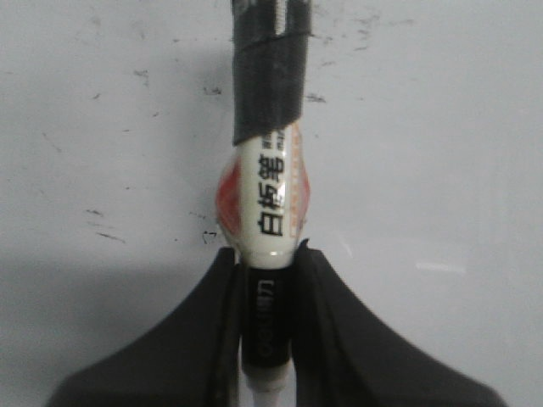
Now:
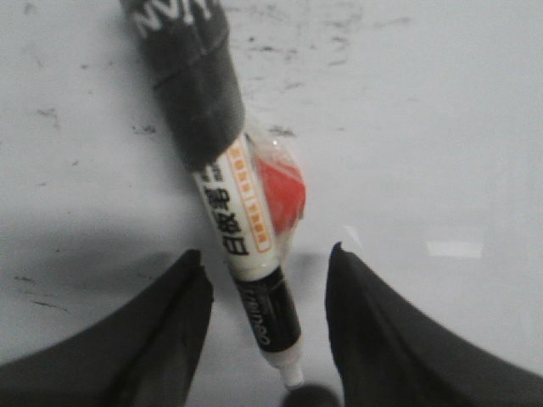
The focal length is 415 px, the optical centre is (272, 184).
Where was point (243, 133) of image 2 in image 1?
moved
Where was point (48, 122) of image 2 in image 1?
[141, 81]
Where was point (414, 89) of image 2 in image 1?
[414, 72]
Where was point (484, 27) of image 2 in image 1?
[465, 30]
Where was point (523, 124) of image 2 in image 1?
[491, 103]
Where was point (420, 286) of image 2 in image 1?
[411, 234]
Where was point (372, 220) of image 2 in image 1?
[378, 175]
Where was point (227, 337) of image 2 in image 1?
hidden
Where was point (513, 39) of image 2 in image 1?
[485, 40]
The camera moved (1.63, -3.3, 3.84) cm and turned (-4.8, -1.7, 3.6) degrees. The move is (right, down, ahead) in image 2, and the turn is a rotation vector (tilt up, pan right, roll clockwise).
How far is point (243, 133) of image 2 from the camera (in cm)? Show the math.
Match in image 1: it moved, so can't triangulate
Estimated depth ≈ 10.2 cm
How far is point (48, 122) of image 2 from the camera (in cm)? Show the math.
Match in image 1: (141, 81)
Lens distortion: small
Corrected for the turn = (141, 81) rotated by (4.8, 1.7, -3.6) degrees = (144, 53)
Disparity in x = 144 − 48 = 96 px
Pixels from centre = 144 − 272 = -128 px
Depth = (focal length × move right − pixels from centre × move ahead) ÷ disparity = (415 × 1.63 − (-128) × 3.84) ÷ 96 = (676.45 − (-491.52)) ÷ 96 = 1167.97 ÷ 96 = 12.2 cm
